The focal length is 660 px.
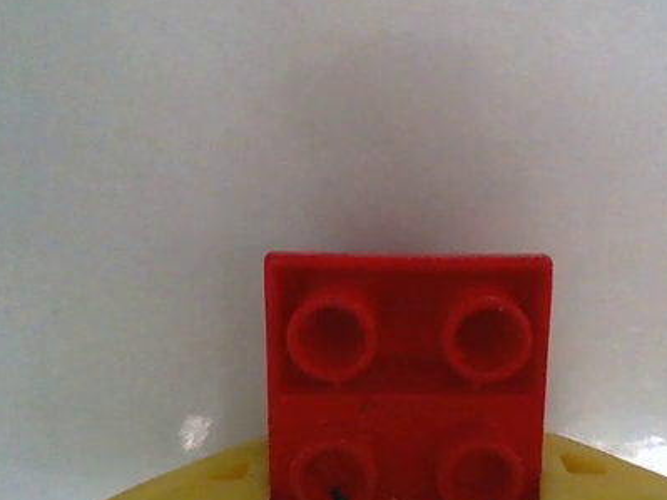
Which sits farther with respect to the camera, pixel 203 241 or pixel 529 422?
pixel 203 241

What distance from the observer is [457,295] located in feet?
0.23

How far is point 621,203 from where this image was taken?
9.7 centimetres

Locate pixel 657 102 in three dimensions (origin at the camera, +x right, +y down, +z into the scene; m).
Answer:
(0.048, -0.022, 0.093)

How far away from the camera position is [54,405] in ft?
0.36

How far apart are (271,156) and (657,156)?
5.8 centimetres

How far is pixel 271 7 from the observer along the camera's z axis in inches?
3.71

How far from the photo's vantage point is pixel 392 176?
0.322ft

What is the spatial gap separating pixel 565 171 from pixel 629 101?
0.046 feet

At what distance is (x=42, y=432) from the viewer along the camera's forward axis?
4.36 inches

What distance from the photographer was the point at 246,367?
106mm

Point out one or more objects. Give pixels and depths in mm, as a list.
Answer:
- bare white table [395,30]: 94 mm
- red oblong lego [410,415]: 71 mm

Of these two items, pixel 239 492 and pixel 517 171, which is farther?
pixel 517 171

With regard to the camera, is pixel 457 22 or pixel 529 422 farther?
pixel 457 22

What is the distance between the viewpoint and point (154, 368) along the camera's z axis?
10.7 centimetres

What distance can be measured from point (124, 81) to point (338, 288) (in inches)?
1.99

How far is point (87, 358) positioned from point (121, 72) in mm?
45

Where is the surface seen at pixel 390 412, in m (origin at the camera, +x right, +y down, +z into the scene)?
(0.006, 0.017, 0.071)
